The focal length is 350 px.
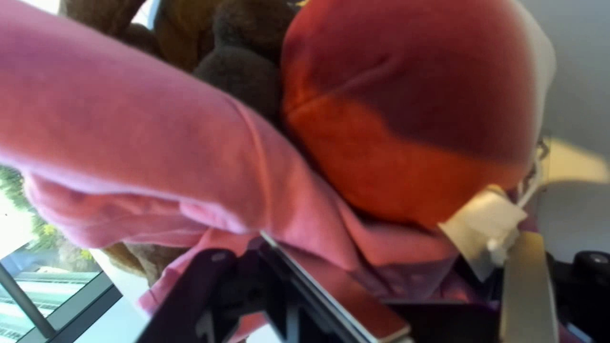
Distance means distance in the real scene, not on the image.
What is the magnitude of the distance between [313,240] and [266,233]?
0.59 inches

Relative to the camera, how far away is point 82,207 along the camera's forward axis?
0.330 feet

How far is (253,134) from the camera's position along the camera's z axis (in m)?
0.096

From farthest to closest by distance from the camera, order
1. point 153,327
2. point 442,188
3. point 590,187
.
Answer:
1. point 590,187
2. point 442,188
3. point 153,327

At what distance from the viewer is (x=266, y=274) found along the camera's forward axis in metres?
0.111

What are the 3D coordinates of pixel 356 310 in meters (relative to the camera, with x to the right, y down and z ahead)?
(0.011, 0.031, 0.080)

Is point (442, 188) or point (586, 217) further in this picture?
point (586, 217)

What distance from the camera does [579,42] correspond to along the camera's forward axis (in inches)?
4.20

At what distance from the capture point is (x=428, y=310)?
91mm

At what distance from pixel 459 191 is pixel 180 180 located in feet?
0.253

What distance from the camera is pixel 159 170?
8.9 cm

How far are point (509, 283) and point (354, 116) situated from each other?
0.061m

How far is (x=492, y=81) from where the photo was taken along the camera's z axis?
0.089m

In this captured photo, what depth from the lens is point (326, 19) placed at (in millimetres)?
96

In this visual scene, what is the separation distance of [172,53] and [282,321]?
11.1 cm

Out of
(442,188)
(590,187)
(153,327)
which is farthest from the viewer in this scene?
(590,187)

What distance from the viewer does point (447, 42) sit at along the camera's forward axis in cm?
8.8

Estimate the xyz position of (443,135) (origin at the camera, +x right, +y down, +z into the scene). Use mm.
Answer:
(37, -10, 94)

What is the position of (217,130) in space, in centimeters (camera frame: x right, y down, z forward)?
(-2.4, -1.1, 9.4)

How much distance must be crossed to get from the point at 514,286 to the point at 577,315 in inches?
1.66

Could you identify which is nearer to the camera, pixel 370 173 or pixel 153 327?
pixel 153 327

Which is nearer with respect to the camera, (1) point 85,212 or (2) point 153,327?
(2) point 153,327
